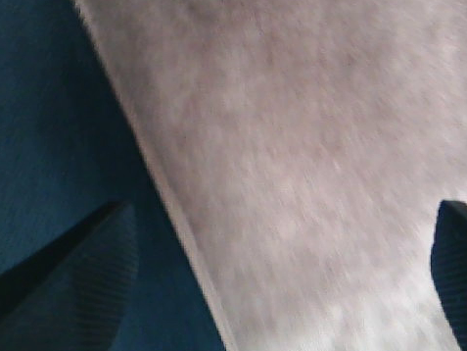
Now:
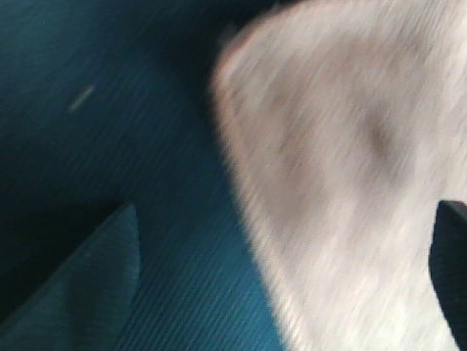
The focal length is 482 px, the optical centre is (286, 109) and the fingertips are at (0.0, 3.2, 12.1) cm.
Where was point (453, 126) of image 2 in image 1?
[272, 11]
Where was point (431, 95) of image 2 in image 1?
out of view
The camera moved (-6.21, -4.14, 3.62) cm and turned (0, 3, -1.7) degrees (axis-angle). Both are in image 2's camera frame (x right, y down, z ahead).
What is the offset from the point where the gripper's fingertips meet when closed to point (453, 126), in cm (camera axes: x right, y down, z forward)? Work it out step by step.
Same point in image 1: (272, 11)
Lens distortion: small
Without the rotation = (272, 11) rotated by (0, -3, 1.7) degrees = (250, 10)
Shift in x = 250 − 453 = -203 px
Pixels from centre = 250 − 286 = -36 px
Depth = (focal length × move right − pixels from centre × move ahead) / shift = (482 × (-6.21) − (-36) × 3.62) / (-203) = (-2993.22 − (-130.32)) / (-203) = -2862.9 / (-203) = 14.1 cm
Right of the camera = (x − centre x) × depth / focal length = (453 − 286) × 14.1 / 482 = 4.9 cm
Down from the camera = (y − centre y) × depth / focal length = (126 − 109) × 14.1 / 482 = 0.5 cm
From the fingertips = (right, down, depth) − fingertips = (4.9, 0.5, 14.1) − (0.0, 3.2, 12.1) = (4.9, -2.7, 2.0) cm
Would the fingertips close on that exact spot? no
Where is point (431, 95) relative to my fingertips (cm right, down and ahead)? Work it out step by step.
Same point in image 1: out of view, so can't triangulate
Depth by eye ≈ 13.7 cm
Right of the camera = (x − centre x) × depth / focal length = (431 − 286) × 13.7 / 482 = 4.1 cm
Down from the camera = (y − centre y) × depth / focal length = (95 − 109) × 13.7 / 482 = -0.4 cm
From the fingertips = (right, down, depth) − fingertips = (4.1, -0.4, 13.7) − (0.0, 3.2, 12.1) = (4.1, -3.6, 1.6) cm
Would the fingertips close on that exact spot? no
